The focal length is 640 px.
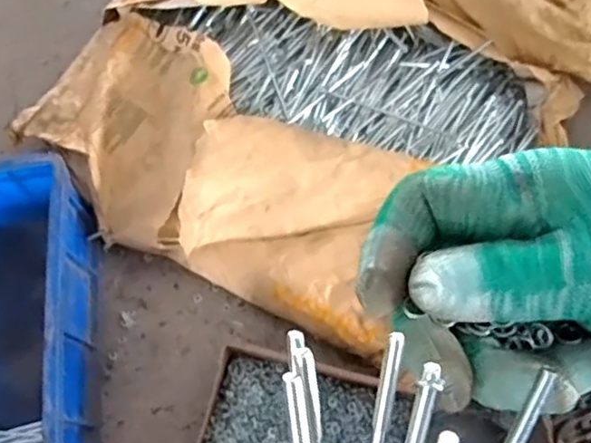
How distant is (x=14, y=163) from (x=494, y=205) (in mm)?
660

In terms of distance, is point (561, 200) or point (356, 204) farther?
point (356, 204)

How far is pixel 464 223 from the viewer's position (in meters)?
0.224

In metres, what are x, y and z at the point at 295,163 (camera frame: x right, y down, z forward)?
(0.000, -0.070, 0.764)

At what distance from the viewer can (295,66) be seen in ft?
2.841

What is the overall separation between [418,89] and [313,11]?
0.179 metres

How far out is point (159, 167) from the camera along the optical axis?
2.618ft

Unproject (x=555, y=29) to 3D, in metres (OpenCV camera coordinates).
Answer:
(0.330, -0.245, 0.804)

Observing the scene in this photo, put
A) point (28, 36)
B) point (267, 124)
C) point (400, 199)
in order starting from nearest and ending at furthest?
point (400, 199) < point (267, 124) < point (28, 36)

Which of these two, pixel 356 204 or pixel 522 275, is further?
pixel 356 204

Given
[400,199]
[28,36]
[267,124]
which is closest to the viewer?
[400,199]

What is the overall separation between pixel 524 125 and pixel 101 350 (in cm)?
62.9

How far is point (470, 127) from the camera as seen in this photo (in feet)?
2.783

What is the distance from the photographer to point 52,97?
858 millimetres

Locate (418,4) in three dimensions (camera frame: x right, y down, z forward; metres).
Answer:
(0.160, -0.284, 0.825)

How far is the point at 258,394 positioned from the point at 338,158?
0.968 ft

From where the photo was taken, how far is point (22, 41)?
969 millimetres

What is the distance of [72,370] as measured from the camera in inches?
28.26

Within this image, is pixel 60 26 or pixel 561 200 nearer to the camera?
pixel 561 200

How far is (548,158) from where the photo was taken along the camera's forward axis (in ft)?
0.706

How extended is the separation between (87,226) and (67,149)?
10.2 cm

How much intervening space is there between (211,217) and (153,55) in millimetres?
242

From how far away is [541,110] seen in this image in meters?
0.837
